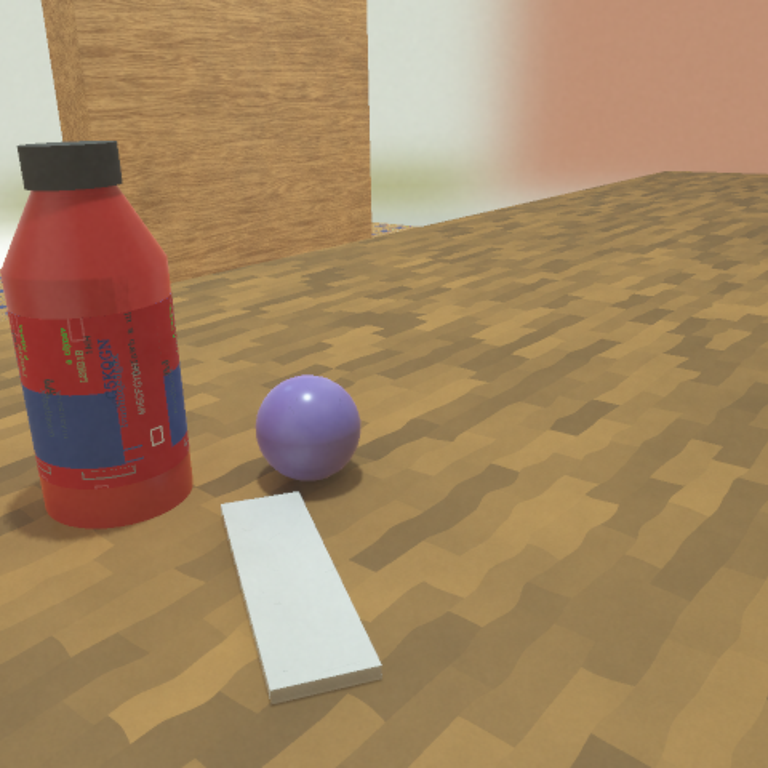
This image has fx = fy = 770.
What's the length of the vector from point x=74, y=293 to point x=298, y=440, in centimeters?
Approx. 9cm.
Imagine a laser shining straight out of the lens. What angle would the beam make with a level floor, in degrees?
Approx. 20 deg.
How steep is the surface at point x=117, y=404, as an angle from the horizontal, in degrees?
Approx. 90 deg.
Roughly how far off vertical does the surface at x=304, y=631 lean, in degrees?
Approx. 90 deg.
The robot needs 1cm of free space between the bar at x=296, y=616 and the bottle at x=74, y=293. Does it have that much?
Yes.
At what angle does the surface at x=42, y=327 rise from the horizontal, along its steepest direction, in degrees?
Approx. 90 deg.
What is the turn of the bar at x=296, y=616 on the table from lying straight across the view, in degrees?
Approx. 72 deg.
